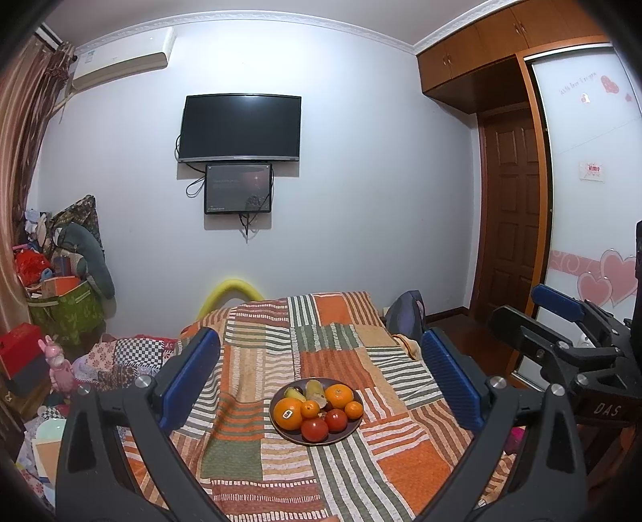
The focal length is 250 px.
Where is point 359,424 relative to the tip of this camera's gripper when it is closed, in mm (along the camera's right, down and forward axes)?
(73, 286, 267)

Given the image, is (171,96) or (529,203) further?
(529,203)

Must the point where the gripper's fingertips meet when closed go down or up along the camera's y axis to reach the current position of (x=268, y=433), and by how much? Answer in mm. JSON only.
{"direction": "down", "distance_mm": 297}

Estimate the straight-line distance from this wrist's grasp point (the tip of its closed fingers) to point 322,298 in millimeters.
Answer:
819

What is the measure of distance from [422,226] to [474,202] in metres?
0.735

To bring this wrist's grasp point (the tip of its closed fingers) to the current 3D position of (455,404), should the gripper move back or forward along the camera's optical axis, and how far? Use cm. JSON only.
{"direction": "back", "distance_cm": 4.0}

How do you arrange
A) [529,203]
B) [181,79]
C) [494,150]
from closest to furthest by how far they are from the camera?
[181,79]
[529,203]
[494,150]

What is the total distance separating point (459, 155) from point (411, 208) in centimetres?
80.4

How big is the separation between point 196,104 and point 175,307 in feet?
4.177

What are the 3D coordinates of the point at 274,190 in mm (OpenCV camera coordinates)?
(-289, -412, 1441)

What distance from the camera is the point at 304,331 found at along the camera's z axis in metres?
0.749

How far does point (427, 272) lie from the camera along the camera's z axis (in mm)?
1949

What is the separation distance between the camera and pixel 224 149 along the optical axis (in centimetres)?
123.2

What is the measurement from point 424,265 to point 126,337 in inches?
93.32

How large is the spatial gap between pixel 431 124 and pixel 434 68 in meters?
0.511

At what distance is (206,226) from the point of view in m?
1.352

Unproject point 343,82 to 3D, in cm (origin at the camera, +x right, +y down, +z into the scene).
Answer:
(15.2, -124.7, 142.3)

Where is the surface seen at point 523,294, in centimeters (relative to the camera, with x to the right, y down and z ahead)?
(167.1, 29.9, 152.9)

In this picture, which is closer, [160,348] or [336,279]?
[160,348]

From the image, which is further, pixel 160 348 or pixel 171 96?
pixel 171 96

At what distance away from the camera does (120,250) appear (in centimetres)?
117.9

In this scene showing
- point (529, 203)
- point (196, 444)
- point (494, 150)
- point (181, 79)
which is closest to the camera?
point (196, 444)

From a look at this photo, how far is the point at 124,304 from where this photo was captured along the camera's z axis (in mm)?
1238

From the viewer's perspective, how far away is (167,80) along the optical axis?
104.9 centimetres

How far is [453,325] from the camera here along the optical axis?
6.581 feet

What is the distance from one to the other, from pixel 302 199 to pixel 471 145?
5.824 feet

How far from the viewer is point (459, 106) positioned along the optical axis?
170.7cm
